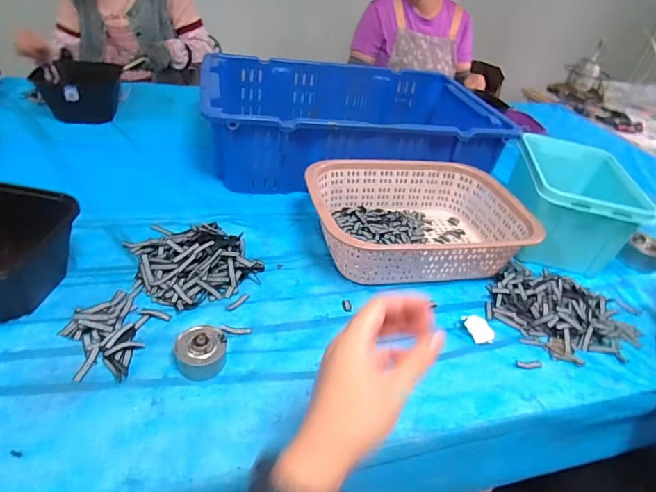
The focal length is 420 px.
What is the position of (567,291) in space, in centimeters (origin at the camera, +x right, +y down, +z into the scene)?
(40.1, 7.6, 70.2)

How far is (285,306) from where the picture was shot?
0.62 meters

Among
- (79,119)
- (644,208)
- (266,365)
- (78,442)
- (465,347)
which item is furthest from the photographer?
(79,119)

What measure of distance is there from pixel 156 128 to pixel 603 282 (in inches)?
41.73

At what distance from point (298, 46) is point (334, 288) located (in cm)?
188.9

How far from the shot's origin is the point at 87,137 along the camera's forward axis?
3.257 feet

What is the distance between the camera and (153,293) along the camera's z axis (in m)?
0.61

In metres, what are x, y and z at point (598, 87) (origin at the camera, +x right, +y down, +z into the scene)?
(1.087, -0.635, 1.684)

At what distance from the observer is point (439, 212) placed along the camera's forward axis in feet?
2.88

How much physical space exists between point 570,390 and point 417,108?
86.7 cm

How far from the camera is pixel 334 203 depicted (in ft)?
2.69

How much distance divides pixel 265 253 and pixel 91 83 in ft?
2.25

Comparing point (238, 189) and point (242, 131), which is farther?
point (238, 189)

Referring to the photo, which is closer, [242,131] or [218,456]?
[218,456]

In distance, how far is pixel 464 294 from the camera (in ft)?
2.29

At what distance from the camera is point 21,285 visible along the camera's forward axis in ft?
1.70

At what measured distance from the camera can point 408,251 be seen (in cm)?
63.8

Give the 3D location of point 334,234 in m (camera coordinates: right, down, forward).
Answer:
(0.010, -0.017, 0.633)

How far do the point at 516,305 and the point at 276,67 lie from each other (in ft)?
2.71

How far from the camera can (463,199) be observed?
0.86 meters

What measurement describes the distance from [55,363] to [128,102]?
2.890 feet

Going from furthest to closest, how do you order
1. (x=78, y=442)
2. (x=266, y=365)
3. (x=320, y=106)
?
1. (x=320, y=106)
2. (x=266, y=365)
3. (x=78, y=442)

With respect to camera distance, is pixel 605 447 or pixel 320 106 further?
pixel 320 106
